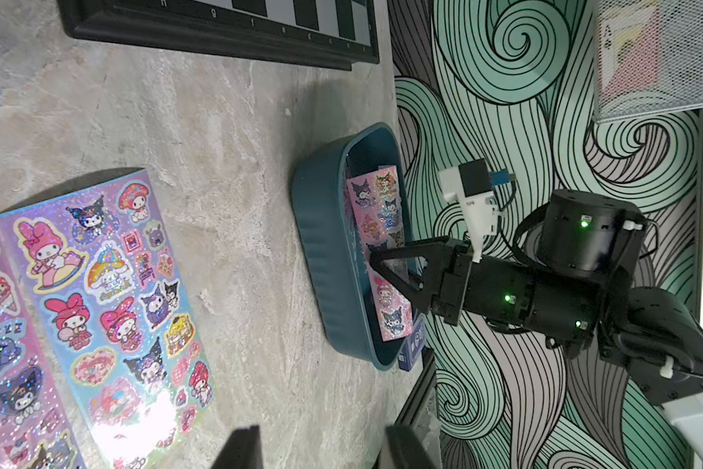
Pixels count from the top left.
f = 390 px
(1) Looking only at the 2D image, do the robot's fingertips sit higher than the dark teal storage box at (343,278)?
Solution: No.
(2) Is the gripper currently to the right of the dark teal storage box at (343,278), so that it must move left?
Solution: No
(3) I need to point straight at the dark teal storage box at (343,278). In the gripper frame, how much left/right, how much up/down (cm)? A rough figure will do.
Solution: The gripper should go 2 cm to the right and 13 cm down.
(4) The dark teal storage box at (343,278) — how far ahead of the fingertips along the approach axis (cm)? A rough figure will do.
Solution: 26 cm more.
